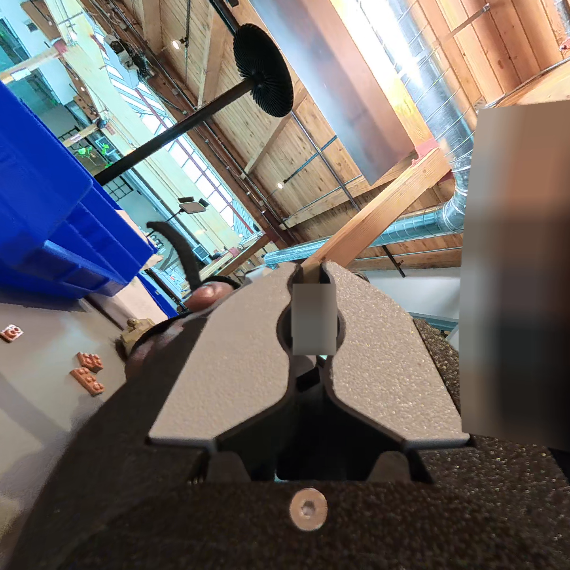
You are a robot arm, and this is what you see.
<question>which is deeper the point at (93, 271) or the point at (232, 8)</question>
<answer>point at (232, 8)</answer>
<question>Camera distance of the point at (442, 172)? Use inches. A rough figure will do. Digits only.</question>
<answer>88</answer>
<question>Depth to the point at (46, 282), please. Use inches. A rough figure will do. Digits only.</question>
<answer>11</answer>
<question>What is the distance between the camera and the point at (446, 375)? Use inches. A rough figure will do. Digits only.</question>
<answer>3</answer>
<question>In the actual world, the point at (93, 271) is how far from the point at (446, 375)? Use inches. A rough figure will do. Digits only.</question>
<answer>13</answer>
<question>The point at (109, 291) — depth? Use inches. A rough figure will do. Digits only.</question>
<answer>16</answer>
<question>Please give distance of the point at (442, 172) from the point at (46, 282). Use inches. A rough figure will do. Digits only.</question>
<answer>99</answer>
